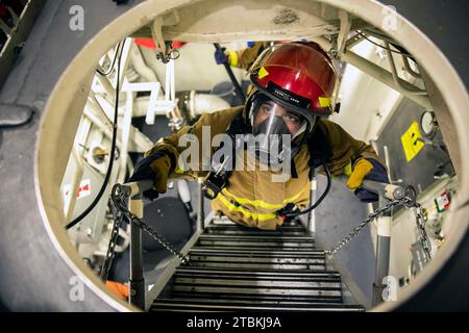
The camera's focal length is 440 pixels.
The longest side of the yellow placard on wall is approximately 19 cm.
Between the yellow placard on wall and the firefighter in yellow turnout gear at (265, 118), the lens is nearest to the firefighter in yellow turnout gear.
By my estimate, the black glove at (153, 173) is 144 cm from the camera.
